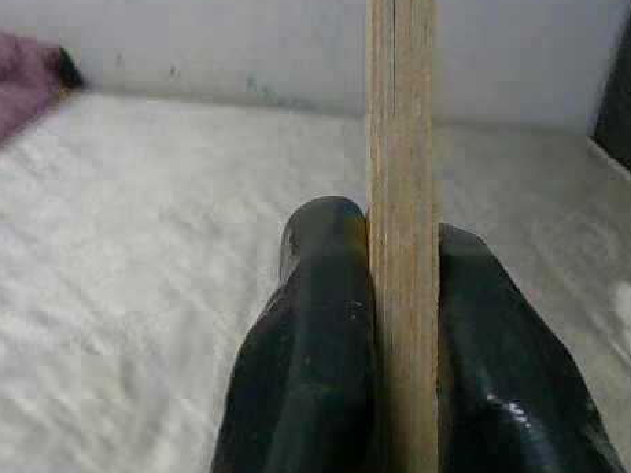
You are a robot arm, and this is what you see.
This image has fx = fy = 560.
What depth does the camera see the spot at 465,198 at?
The camera's distance to the spot at 465,198 comes out to 39.2 in.
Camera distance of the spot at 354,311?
The spot at 354,311 is at a depth of 2.6 in.
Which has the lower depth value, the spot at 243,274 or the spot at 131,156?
For the spot at 243,274 versus the spot at 131,156, closer to the camera is the spot at 243,274.
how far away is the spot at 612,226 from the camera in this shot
Along the camera's viewing axis, the spot at 612,226 is 37.4 in out.
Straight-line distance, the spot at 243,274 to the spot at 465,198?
From the spot at 243,274 to the spot at 465,198 it is 17.9 in.
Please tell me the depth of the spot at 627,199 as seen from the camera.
The spot at 627,199 appears at a camera distance of 41.1 in.
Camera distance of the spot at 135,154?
Along the camera's viewing axis, the spot at 135,154 is 41.1 in out.
